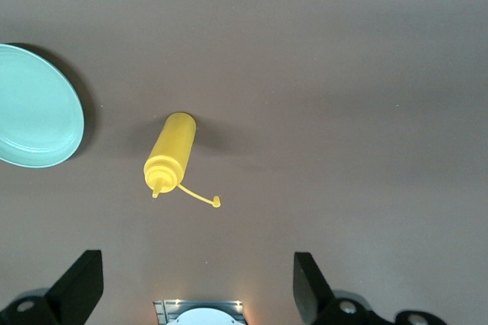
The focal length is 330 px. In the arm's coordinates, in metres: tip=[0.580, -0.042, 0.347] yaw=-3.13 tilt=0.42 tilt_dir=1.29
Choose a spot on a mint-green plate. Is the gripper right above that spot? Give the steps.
Mint-green plate: pixel (15, 105)
Spot straight below the gripper: (241, 72)
Error right in the picture ≈ -0.326 m
Error up in the picture ≈ -0.052 m
Picture right, in the arm's axes = (cos(yaw), sin(yaw)) = (cos(-3.13), sin(-3.13)) = (-1.000, -0.012)
Picture up, in the arm's axes = (-sin(yaw), cos(yaw)) = (0.012, -1.000)
Move = error right × picture right + error up × picture up = -0.326 × (-1.000, -0.012) + (-0.052) × (0.012, -1.000) = (0.325, 0.056) m
Target = tip + move = (0.580, -0.042) + (0.325, 0.056) = (0.905, 0.014) m
Distance to move = √(0.325² + 0.056²) = 0.330 m
Lined up (within 0.02 m)? 0.330 ≥ 0.02, so no
